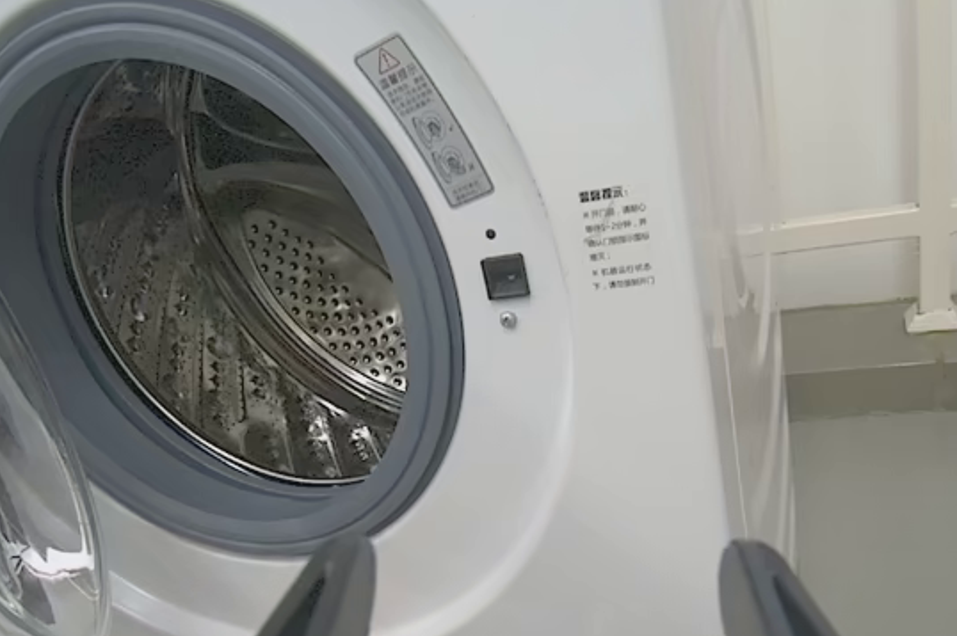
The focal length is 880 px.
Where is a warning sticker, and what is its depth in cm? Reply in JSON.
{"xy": [399, 77], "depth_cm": 38.7}
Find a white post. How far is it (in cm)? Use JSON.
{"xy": [927, 317], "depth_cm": 111.7}
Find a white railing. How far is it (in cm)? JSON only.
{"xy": [943, 214], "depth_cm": 105.8}
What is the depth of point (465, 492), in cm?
49.3
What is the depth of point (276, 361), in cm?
81.9
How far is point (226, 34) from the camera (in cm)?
39.9
